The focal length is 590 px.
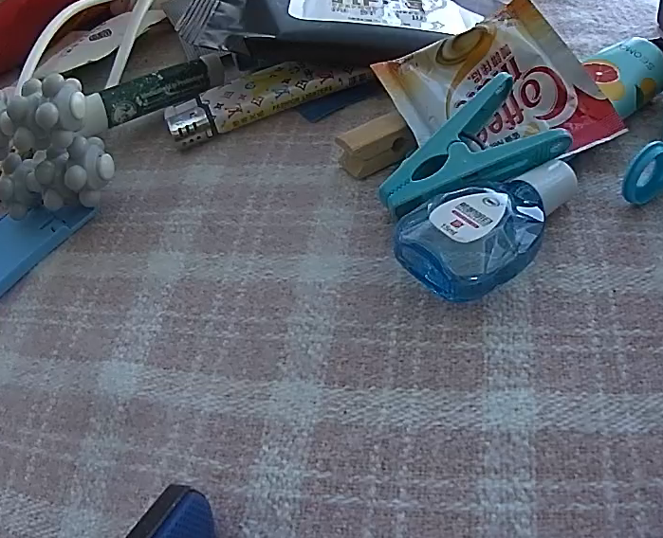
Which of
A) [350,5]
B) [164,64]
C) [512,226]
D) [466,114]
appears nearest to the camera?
[512,226]

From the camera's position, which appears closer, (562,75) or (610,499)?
(610,499)

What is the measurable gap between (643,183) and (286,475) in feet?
0.41

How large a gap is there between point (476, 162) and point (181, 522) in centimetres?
11.4

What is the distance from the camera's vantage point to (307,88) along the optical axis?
20.8cm

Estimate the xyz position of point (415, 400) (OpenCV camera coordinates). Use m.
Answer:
(0.019, 0.029, 0.127)

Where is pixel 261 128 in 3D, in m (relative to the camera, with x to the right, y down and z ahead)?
(-0.027, -0.051, 0.209)

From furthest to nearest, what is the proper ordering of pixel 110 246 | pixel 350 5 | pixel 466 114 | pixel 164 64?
pixel 164 64, pixel 350 5, pixel 110 246, pixel 466 114

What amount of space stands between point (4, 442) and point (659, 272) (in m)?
0.18

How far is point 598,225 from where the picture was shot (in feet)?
0.50

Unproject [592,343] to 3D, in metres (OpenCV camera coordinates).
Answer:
(0.062, 0.017, 0.129)

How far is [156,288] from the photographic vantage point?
16.4cm

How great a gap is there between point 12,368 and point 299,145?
118 mm

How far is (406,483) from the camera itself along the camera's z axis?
0.12 meters

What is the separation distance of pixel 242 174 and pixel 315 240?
44mm

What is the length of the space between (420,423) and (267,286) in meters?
0.06

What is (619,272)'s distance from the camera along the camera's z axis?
14.1 centimetres

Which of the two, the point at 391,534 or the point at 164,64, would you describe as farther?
the point at 164,64

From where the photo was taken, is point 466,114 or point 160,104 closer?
point 466,114

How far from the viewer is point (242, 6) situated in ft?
0.69

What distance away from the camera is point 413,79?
0.18 meters

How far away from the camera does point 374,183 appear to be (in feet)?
0.59

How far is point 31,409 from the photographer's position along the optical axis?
14.4cm
